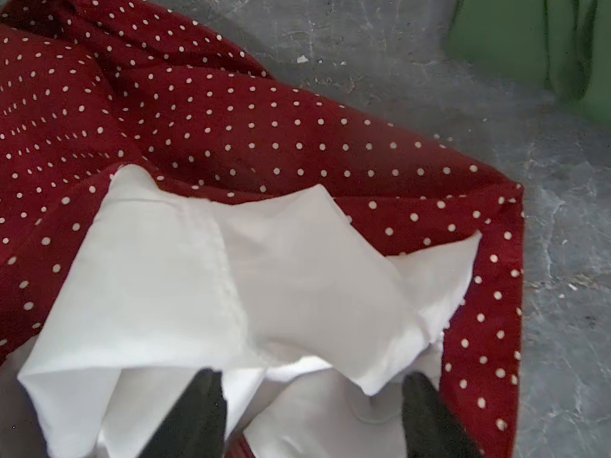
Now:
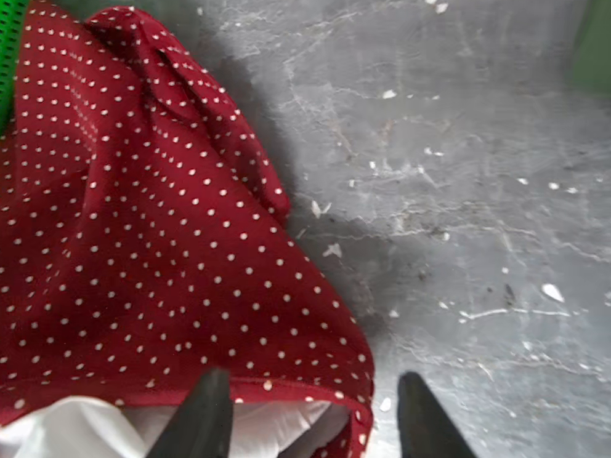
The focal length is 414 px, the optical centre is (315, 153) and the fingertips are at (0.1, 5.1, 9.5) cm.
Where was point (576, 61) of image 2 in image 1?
[451, 36]
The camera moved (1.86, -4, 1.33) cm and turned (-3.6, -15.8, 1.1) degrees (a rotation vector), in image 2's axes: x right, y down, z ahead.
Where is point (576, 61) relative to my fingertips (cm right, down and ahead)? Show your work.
Match in image 1: (451, 36)
Lens distortion: small
Corrected for the turn = (451, 36) rotated by (3.6, 15.8, -1.1) degrees = (596, -17)
Shift in y = -17 - 61 = -78 px
Pixels from centre = -17 - 153 = -170 px
Depth = (focal length · move down - pixels from centre · move ahead) / shift = (414 · (-4) - (-170) · 1.33) / (-78) = (-1656 - (-226.1)) / (-78) = -1429.9 / (-78) = 18.3 cm
Right of the camera ≈ 11.6 cm
Down from the camera ≈ -3.8 cm
From the fingertips = (right, down, depth) - fingertips = (11.6, -3.8, 18.3) - (0.1, 5.1, 9.5) = (11.5, -8.9, 8.8) cm
Between the fingers? no
